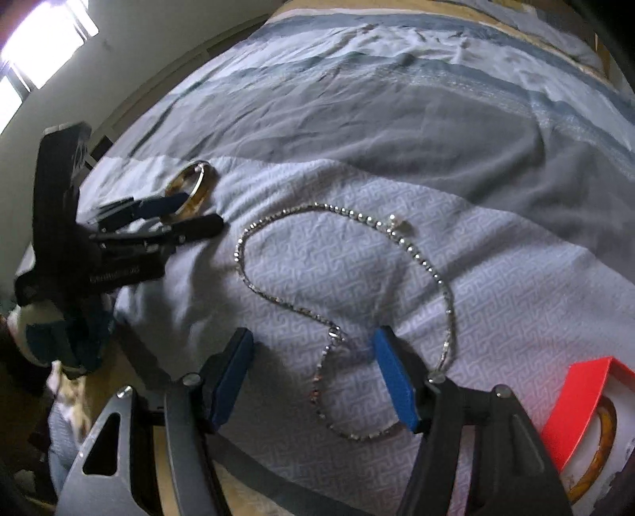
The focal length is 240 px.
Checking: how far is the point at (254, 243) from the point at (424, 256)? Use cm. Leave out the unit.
9.9
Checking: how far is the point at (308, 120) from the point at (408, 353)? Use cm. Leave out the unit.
20.3
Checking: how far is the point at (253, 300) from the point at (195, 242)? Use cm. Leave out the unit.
7.4
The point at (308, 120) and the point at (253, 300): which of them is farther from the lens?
point at (308, 120)
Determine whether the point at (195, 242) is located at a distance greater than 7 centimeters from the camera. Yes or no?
Yes
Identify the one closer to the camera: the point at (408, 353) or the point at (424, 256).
point at (408, 353)
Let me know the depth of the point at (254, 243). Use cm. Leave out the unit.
14.9
